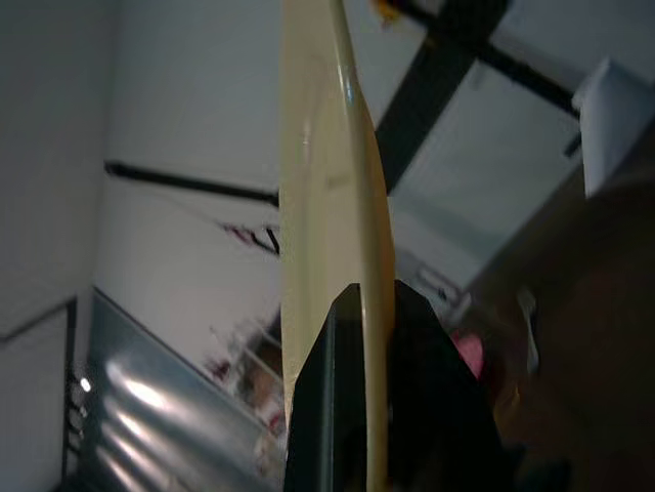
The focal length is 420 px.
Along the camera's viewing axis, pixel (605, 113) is 22.1 inches out.
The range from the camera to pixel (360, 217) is 2.8 inches.
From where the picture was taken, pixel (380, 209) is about 3.0 inches away.
